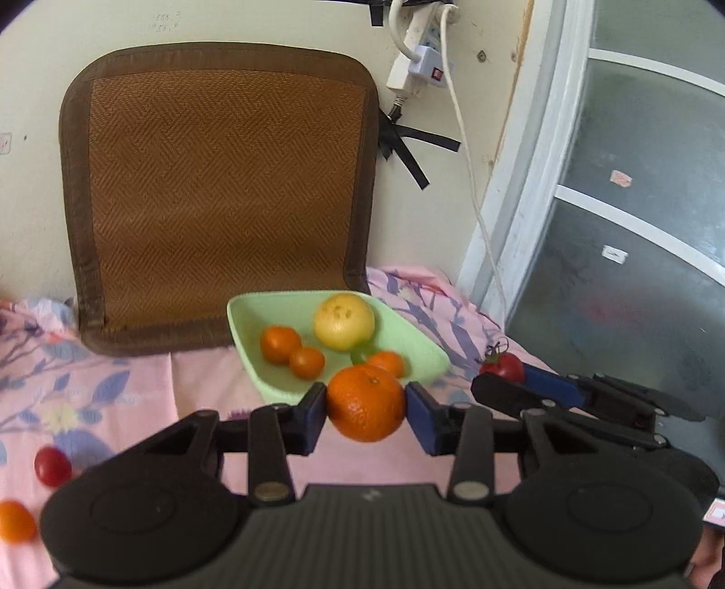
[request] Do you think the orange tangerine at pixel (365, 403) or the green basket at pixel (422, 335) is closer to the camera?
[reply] orange tangerine
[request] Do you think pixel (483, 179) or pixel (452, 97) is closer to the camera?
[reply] pixel (452, 97)
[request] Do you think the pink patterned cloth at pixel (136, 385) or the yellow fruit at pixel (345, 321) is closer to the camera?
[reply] pink patterned cloth
